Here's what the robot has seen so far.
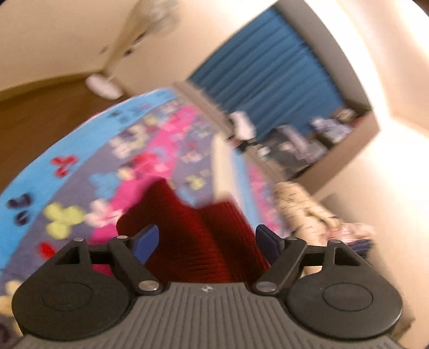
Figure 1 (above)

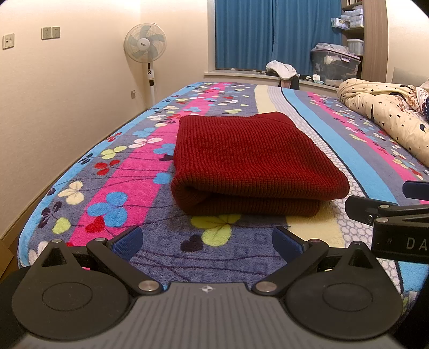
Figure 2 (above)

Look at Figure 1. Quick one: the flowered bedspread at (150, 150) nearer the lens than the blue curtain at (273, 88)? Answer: Yes.
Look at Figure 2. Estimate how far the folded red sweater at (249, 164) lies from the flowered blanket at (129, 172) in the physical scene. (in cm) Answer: 23cm.
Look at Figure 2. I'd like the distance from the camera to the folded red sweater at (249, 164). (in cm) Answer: 28cm.
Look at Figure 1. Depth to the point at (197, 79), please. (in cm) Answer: 244cm.
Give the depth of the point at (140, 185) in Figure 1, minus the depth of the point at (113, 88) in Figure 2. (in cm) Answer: -115cm.
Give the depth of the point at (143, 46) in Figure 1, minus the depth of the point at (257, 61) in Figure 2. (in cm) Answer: -78cm.
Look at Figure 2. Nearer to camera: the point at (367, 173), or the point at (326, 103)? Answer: The point at (367, 173).
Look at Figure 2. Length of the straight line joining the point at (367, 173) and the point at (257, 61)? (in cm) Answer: 257cm.
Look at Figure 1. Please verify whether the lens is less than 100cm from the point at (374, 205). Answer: No.
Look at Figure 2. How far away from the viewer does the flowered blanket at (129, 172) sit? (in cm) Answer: 37cm.
